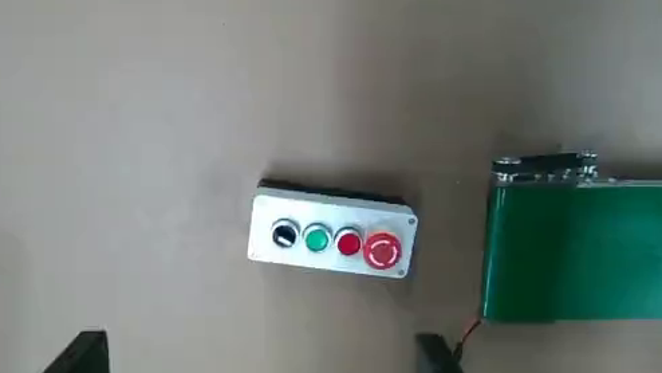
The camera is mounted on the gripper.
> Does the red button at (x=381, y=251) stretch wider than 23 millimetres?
Yes.
